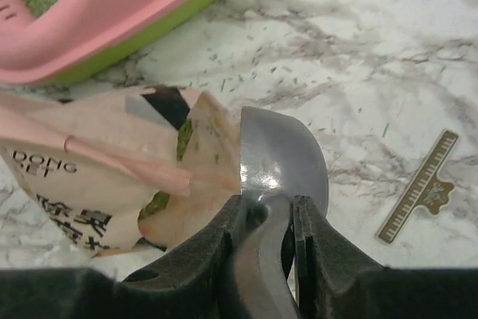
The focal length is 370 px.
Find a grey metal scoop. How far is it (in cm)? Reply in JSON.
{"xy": [281, 160], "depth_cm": 15.7}
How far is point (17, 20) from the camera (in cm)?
36.4
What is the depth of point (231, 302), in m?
0.080
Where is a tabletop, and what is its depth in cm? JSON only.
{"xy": [295, 70], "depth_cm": 44.1}
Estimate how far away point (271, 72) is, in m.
0.442
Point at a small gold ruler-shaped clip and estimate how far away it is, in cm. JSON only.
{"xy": [421, 186], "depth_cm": 41.4}
